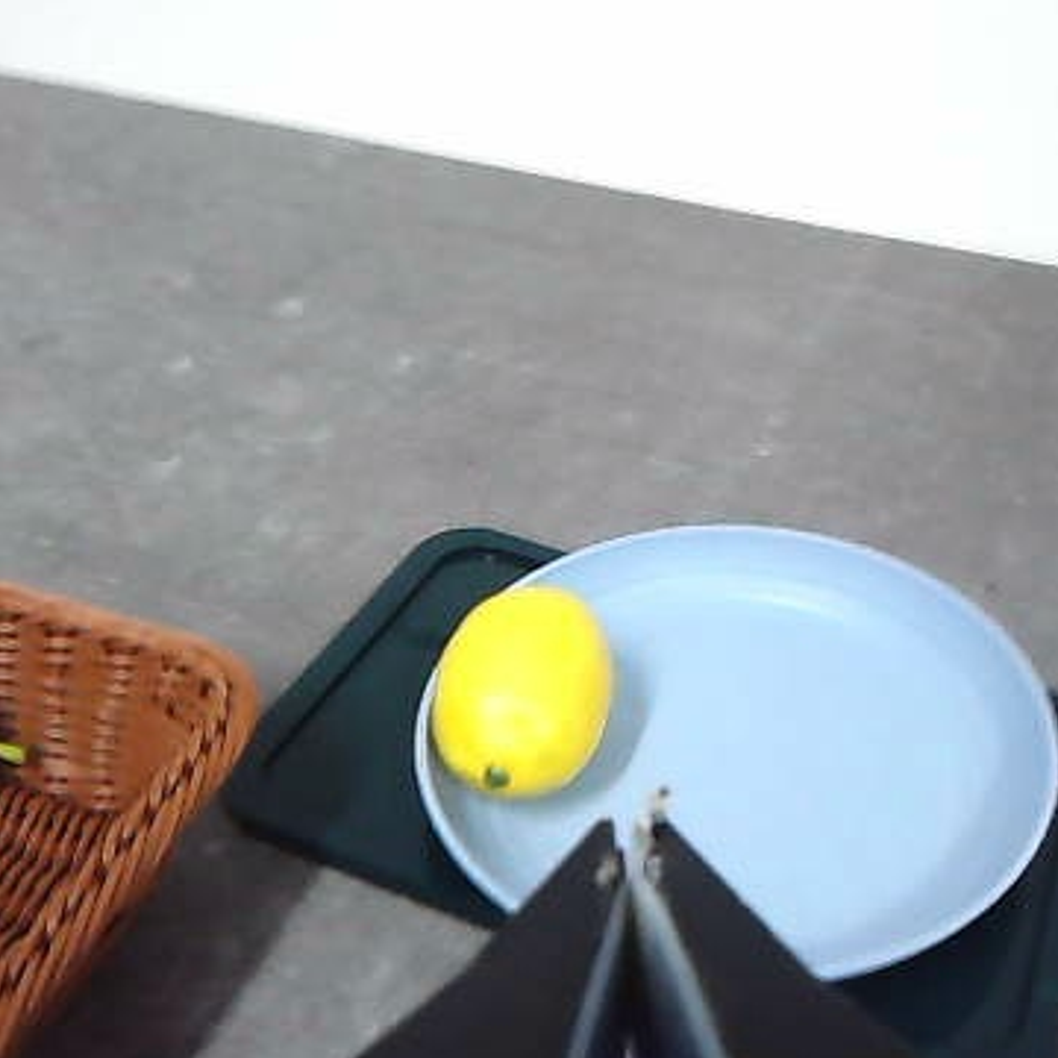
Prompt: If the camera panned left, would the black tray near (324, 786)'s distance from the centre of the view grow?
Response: no

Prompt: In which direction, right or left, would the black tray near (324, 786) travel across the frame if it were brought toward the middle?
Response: right

